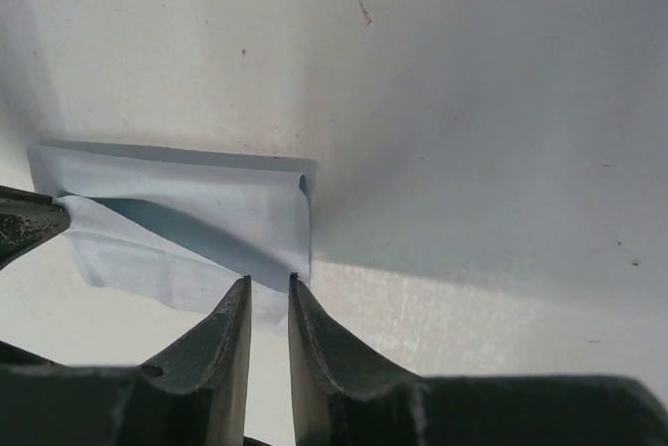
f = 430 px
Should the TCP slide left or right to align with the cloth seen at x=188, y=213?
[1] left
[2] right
1
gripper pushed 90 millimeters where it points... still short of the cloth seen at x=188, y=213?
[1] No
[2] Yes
1
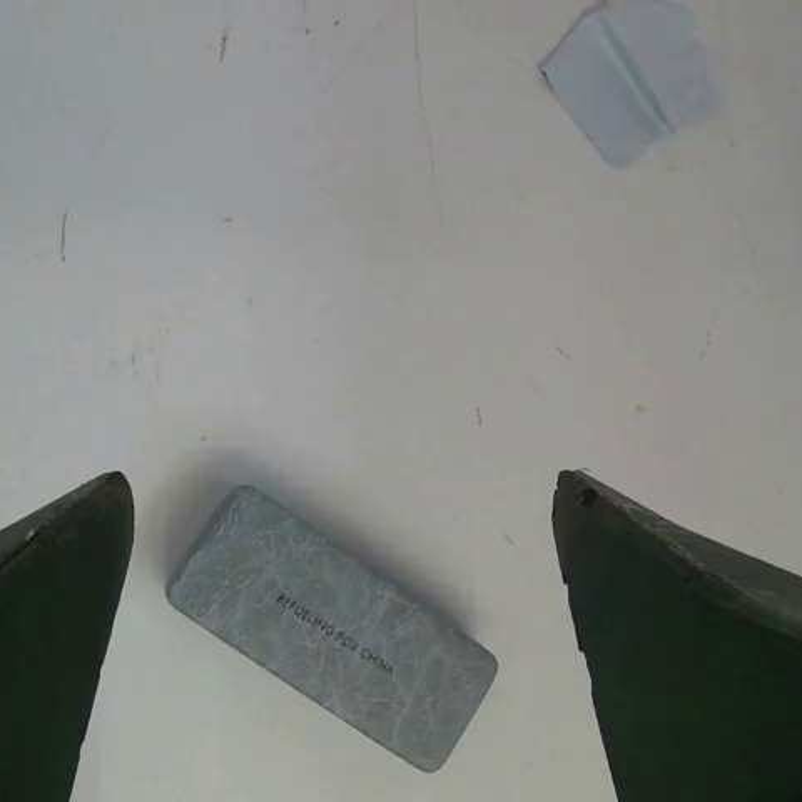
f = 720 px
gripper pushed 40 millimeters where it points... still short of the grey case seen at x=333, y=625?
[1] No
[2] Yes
2
